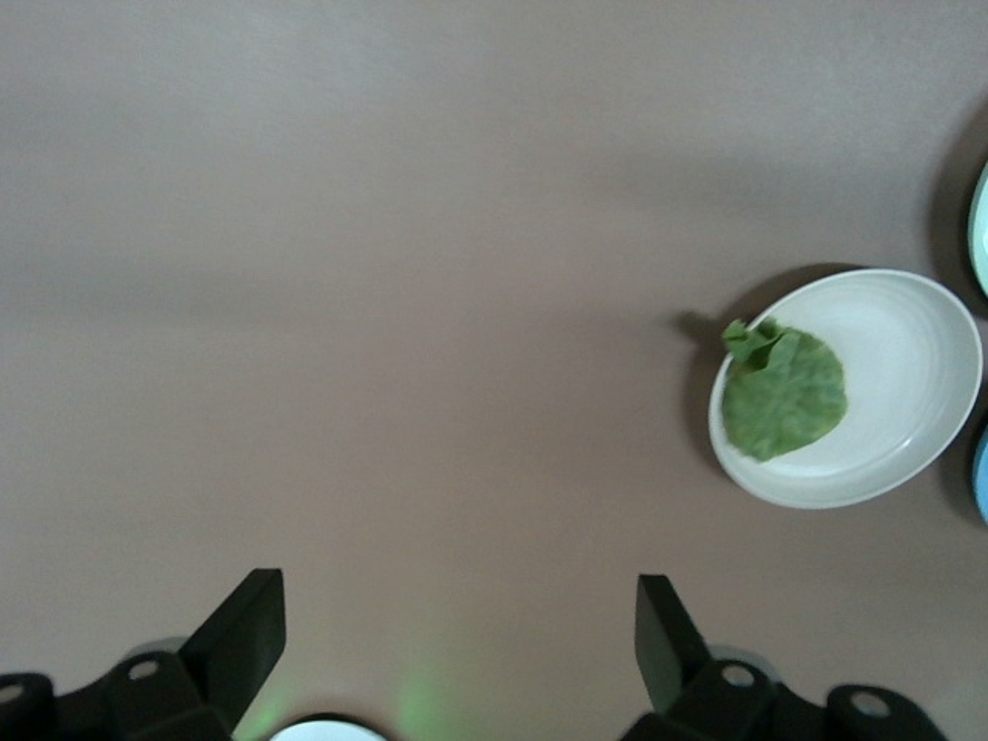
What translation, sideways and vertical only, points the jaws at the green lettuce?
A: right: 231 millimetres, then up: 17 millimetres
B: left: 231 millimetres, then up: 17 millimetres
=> A
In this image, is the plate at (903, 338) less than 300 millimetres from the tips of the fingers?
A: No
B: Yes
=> A
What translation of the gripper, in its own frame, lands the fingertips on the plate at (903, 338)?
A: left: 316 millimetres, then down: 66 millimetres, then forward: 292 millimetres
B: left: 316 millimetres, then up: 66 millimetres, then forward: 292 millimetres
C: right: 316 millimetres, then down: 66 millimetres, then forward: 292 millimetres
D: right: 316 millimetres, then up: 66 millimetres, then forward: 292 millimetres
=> D
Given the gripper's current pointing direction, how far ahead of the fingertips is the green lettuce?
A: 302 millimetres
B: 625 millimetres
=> A
